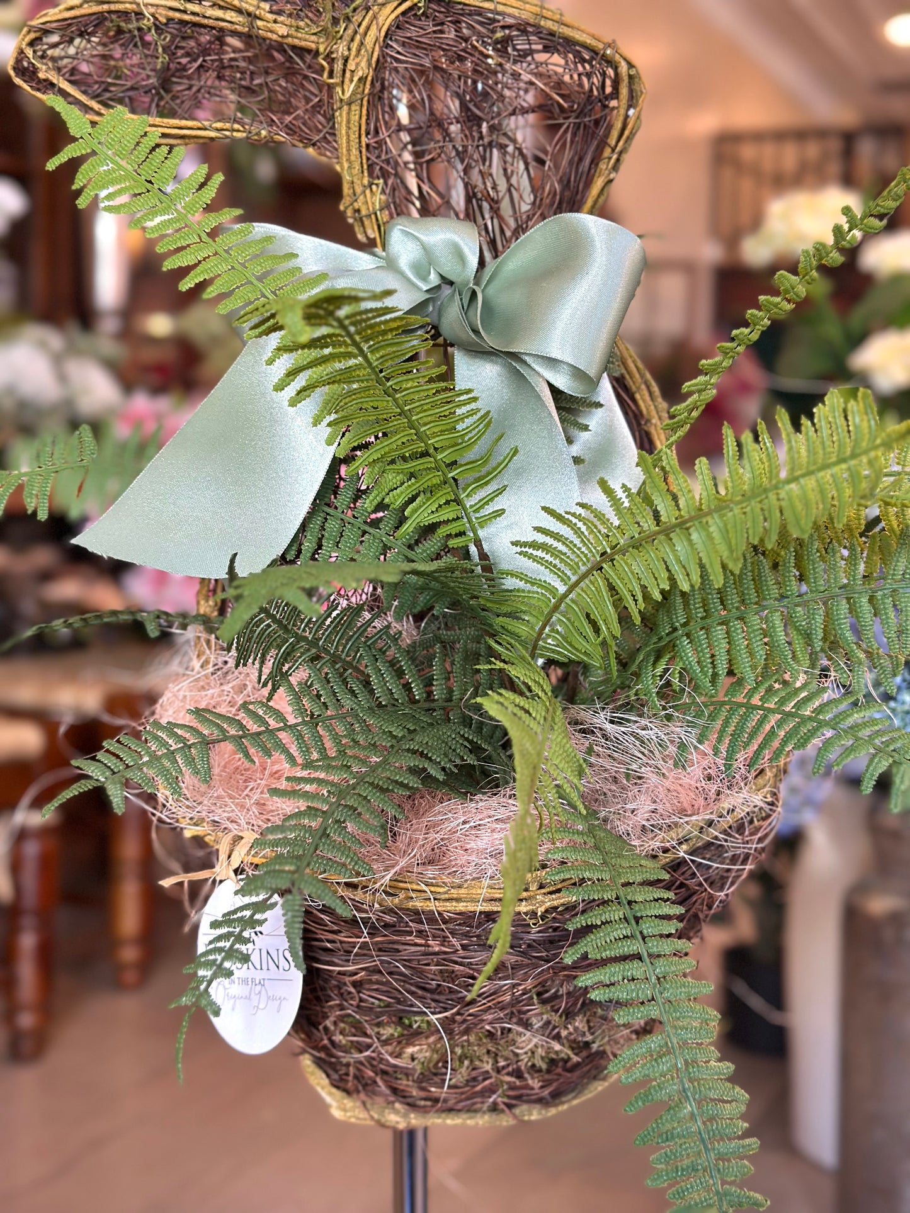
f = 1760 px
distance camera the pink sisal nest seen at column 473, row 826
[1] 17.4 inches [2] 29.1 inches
[2] 29.1 inches

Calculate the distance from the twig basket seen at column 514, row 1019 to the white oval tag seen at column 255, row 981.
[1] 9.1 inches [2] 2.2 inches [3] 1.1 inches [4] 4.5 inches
[4] 4.5 inches

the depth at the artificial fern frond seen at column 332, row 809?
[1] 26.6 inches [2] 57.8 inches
[1] 26.6 inches

